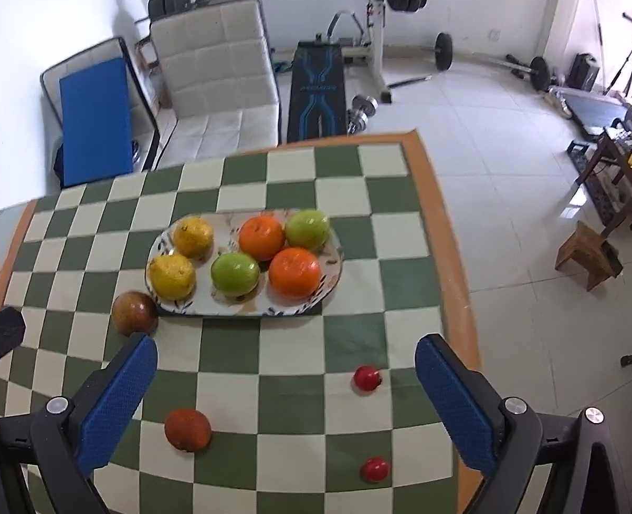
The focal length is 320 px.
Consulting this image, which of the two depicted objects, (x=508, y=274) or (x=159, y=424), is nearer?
(x=159, y=424)

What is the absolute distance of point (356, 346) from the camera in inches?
15.19

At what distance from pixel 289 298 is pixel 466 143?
1.58 m

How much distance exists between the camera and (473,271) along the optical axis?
1.20 m

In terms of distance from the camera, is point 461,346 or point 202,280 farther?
point 202,280

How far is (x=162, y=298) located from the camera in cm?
39.6

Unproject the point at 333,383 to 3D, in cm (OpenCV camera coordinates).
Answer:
(2.2, 15.0, 36.5)

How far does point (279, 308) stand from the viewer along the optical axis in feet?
1.29

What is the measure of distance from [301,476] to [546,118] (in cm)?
245.5

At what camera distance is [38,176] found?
0.84 metres

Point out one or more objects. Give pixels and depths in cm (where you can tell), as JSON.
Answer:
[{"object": "brownish-red apple", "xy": [134, 311], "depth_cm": 35.6}, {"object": "oval patterned plate", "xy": [204, 307], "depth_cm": 39.7}, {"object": "dark orange-red fruit", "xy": [188, 429], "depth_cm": 29.7}, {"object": "wooden stool", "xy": [589, 255]}]

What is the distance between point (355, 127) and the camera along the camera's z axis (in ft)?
4.95

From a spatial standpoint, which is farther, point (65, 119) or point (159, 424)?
point (65, 119)

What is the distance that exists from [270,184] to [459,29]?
2286 mm

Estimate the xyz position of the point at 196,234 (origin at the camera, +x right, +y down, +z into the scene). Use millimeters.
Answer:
(-157, -29, 404)

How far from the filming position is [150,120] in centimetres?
104.1

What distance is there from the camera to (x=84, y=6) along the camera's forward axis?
2.907 feet

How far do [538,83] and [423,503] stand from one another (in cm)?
271.2
